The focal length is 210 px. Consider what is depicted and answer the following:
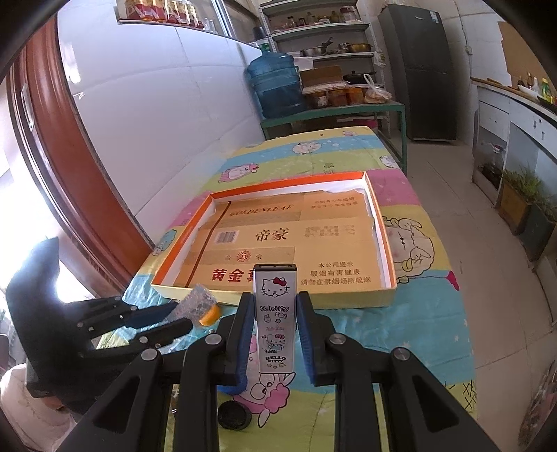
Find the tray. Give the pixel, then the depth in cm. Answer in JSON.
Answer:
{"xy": [391, 278], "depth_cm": 17.8}

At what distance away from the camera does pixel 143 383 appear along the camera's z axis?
49 millimetres

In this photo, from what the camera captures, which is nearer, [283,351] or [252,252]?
[283,351]

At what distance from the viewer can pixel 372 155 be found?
43.3 centimetres

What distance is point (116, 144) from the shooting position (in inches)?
11.89

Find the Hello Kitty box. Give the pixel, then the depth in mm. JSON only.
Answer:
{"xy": [275, 313], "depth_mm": 120}

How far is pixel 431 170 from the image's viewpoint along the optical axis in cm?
121.5

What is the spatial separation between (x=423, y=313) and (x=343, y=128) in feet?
2.213

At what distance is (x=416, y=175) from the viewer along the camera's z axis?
1.219 m

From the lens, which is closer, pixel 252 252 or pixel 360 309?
pixel 360 309

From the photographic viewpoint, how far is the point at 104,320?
14.3 centimetres

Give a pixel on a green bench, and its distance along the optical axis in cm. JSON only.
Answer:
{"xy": [335, 110], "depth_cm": 93.8}

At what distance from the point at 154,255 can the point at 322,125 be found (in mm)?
1754

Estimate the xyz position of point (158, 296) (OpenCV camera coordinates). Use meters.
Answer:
(-0.178, 0.081, 0.283)

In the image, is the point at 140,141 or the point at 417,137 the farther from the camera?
the point at 417,137

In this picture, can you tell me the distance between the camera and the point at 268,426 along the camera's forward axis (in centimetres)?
13.2

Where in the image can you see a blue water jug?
[275, 85]

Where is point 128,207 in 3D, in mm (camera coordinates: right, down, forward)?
(-294, -72, 348)

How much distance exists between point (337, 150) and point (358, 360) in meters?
0.533

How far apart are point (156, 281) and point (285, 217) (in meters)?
0.218

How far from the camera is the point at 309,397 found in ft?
0.479

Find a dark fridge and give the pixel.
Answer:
[423, 70]
